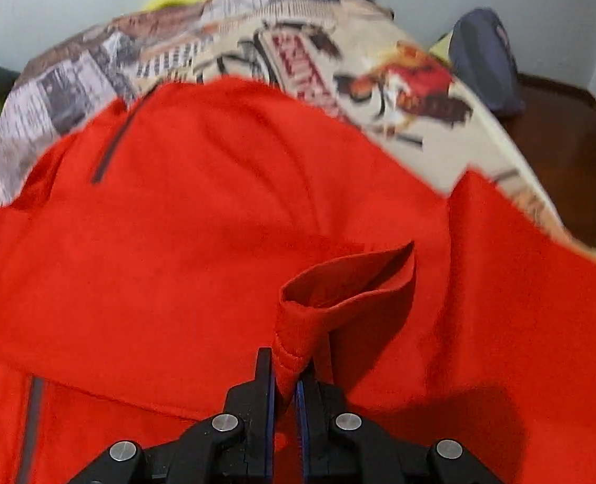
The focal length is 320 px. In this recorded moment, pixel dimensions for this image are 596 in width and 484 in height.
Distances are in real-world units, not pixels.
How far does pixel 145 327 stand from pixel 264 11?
1.526 ft

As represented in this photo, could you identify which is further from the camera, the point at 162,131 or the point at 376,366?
the point at 162,131

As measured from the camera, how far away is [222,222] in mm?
188

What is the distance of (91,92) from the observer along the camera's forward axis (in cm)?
40.0

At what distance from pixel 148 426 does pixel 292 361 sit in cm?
9.5

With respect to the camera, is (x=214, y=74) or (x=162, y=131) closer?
(x=162, y=131)

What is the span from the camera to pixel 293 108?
0.24 metres

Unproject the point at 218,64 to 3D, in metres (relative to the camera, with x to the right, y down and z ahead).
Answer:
(-0.092, -0.216, 0.340)

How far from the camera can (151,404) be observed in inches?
5.12

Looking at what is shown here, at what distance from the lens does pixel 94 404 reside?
0.431 ft

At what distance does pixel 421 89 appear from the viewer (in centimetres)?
32.7

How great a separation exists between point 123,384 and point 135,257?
7.8 cm

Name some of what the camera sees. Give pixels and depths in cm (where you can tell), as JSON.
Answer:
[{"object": "red sleeve cuff", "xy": [342, 279]}, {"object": "large red fleece garment", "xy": [194, 226], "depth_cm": 18.8}, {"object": "dark backpack", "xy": [484, 58], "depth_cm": 94.0}]

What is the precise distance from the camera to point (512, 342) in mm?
120

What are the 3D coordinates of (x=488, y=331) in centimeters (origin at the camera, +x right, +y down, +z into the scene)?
(8.8, 3.8, 12.6)

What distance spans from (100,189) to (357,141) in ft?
0.64

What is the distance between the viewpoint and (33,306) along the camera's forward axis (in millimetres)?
168

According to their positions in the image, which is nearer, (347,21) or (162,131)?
(162,131)
